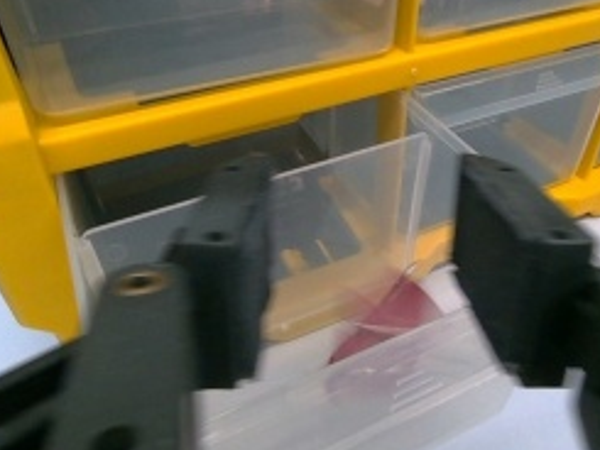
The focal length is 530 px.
- Can you tell how far the surface at [564, 407] is from the camera?
[A] 8.2in
[B] 11.7in
- A
- The surface at [397, 184] — depth?
[A] 7.3in
[B] 3.9in
[C] 2.1in
- A
- How far apart are the surface at [326, 15] and the surface at [187, 377] in real space, point to point?
[A] 5.2in
[B] 15.7in
[C] 3.0in
[D] 9.0in
- A
- What's the distance from my viewpoint to the surface at [468, 72]?
[A] 3.3in
[B] 5.0in
[C] 7.6in
[D] 2.2in
- C
